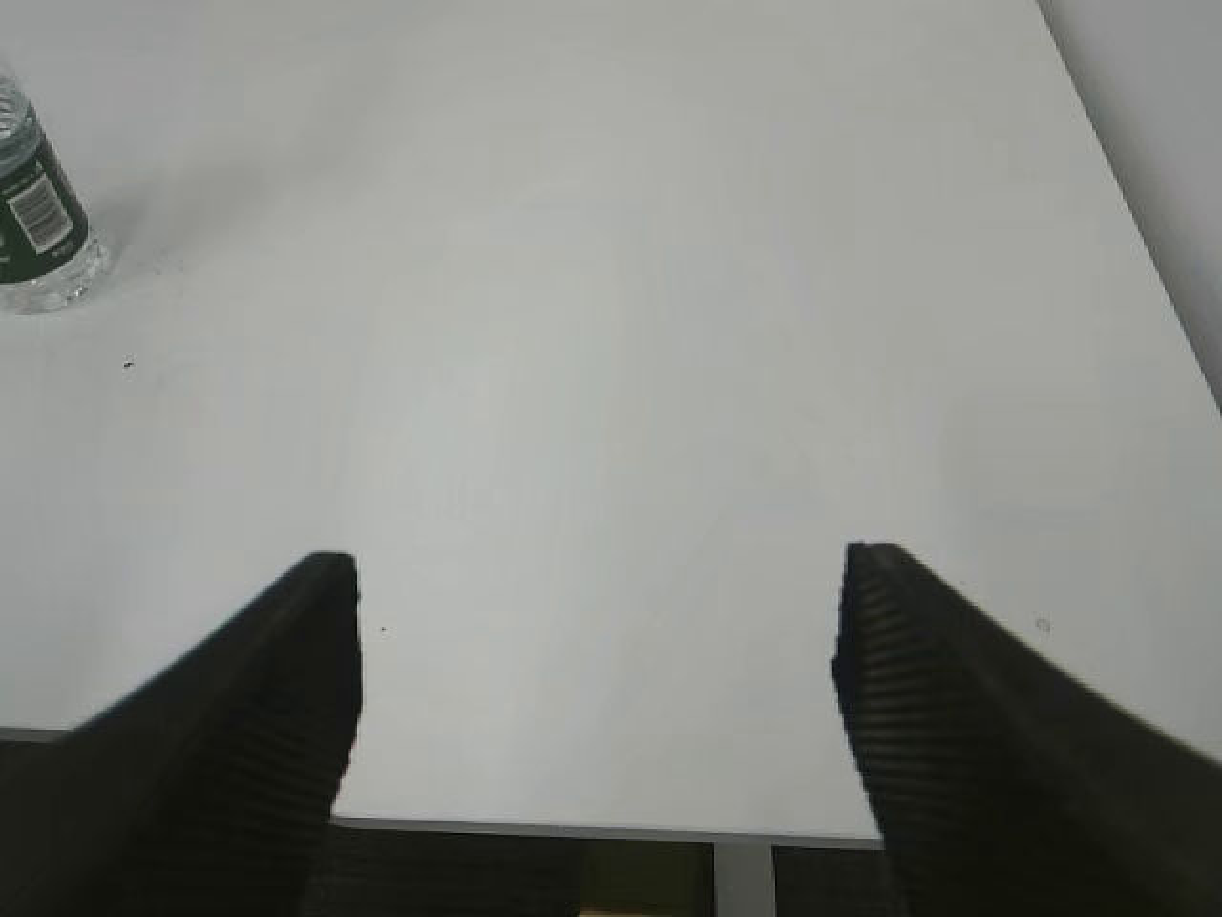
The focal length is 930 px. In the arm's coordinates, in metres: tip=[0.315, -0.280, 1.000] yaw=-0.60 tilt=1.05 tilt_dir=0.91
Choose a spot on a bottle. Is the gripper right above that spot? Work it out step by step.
Bottle: pixel (39, 213)
Spot straight below the gripper: (522, 912)
Error right in the picture ≈ -0.216 m
Error up in the picture ≈ 0.264 m
Picture right, in the arm's axes = (cos(yaw), sin(yaw)) = (cos(-0.60), sin(-0.60)) = (0.825, -0.565)
Picture up, in the arm's axes = (-sin(yaw), cos(yaw)) = (0.565, 0.825)
Move = error right * picture right + error up * picture up = -0.216 * (0.825, -0.565) + 0.264 * (0.565, 0.825) = (-0.029, 0.340) m
Goal = tip + move = (0.315, -0.280) + (-0.029, 0.340) = (0.286, 0.060) m
Distance to move = sqrt((-0.029)^2 + 0.340^2) = 0.341 m
Lined up (within 0.02 m)? 0.341 >= 0.02, so no
